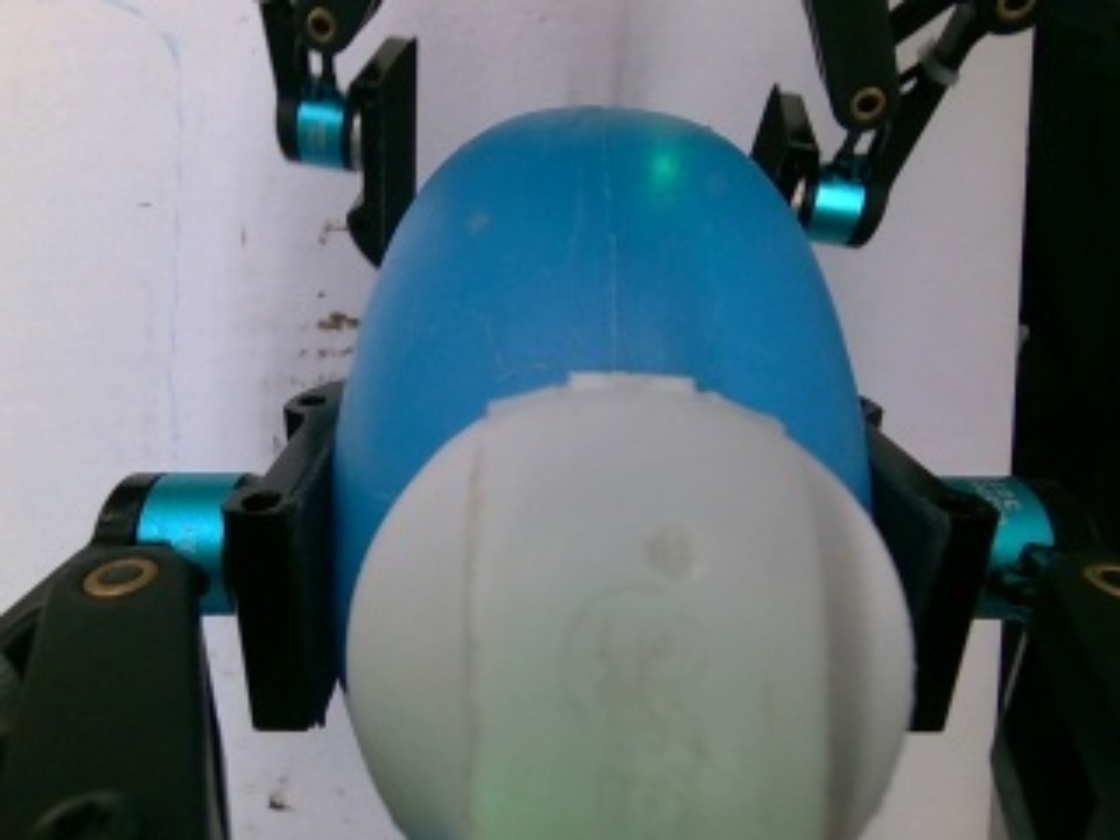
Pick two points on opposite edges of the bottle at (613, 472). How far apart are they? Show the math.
Actual size ≈ 5.9 cm
Opposite edges: (336, 476), (865, 470)
Apparent size = √((865 − 336)² + (476 − 470)²) = 529 px
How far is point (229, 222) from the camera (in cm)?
27.8
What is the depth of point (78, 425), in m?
0.284
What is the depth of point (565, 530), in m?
0.058
